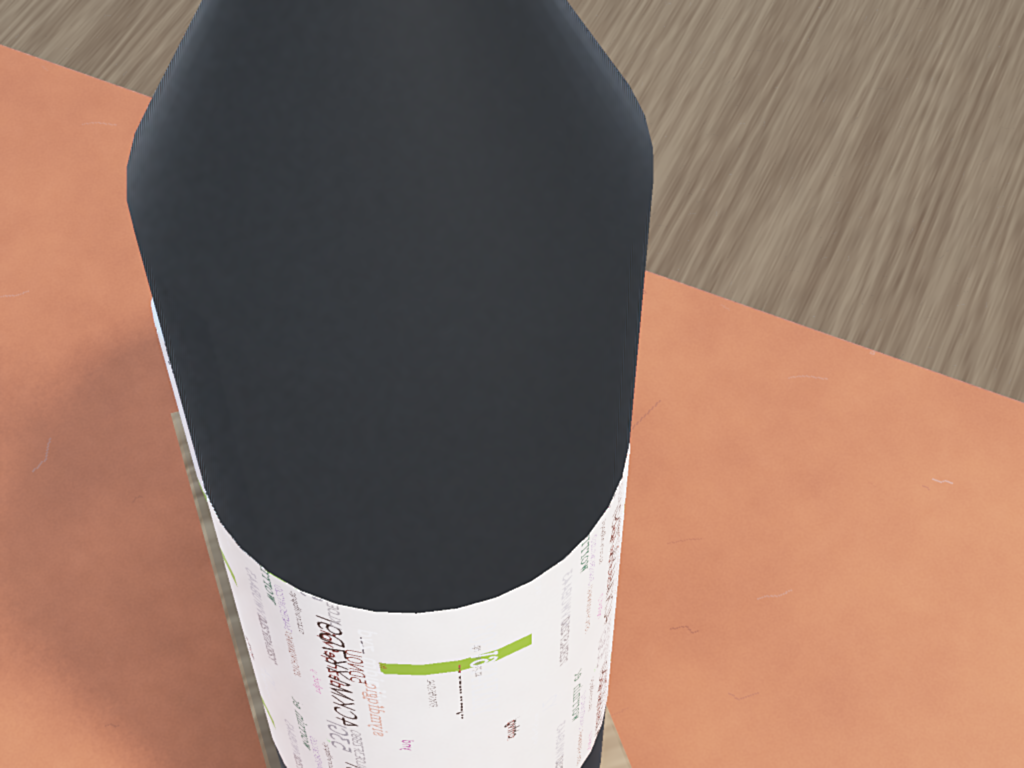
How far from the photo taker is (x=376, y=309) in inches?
10.16

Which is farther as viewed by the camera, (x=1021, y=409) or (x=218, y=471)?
(x=1021, y=409)

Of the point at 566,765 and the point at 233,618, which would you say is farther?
the point at 233,618

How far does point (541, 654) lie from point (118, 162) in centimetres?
40.2

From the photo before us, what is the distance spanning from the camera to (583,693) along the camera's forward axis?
394 mm

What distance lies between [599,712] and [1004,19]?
1.833m

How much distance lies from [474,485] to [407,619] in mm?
45

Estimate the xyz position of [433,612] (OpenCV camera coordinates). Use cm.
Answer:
(-1.5, 4.3, 32.5)

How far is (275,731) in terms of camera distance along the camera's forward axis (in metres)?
0.416

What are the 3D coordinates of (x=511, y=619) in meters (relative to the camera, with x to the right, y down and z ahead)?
(0.000, 0.046, 0.336)

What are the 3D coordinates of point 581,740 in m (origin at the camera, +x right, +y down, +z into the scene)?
(0.017, 0.086, 0.416)

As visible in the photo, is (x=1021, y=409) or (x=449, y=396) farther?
(x=1021, y=409)

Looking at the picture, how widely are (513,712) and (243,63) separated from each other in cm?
17.3

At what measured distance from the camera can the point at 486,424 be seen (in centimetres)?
28.0

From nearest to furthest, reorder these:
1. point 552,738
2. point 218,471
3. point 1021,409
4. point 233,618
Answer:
point 218,471 → point 552,738 → point 233,618 → point 1021,409

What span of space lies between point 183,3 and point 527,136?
194.4 centimetres

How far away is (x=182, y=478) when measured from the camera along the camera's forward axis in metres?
0.604

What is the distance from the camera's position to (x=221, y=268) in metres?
0.263

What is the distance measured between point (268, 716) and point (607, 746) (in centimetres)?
10.5

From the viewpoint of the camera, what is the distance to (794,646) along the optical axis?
564 mm

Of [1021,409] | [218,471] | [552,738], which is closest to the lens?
[218,471]

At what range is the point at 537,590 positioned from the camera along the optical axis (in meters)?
0.333

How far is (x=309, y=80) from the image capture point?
24.4cm
